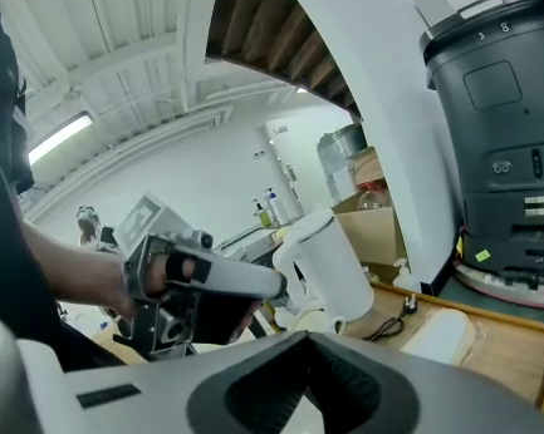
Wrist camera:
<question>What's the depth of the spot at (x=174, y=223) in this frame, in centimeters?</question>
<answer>roughly 21.1 centimeters</answer>
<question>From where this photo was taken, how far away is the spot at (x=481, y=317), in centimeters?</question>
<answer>roughly 17.7 centimeters</answer>
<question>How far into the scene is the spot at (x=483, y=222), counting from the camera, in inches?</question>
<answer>roughly 16.5 inches</answer>
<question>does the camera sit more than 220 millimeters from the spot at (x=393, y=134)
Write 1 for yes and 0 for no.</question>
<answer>1</answer>
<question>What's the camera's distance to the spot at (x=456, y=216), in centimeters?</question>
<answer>roughly 70.7 centimeters</answer>
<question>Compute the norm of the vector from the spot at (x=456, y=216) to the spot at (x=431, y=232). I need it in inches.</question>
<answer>roughly 12.7 inches</answer>
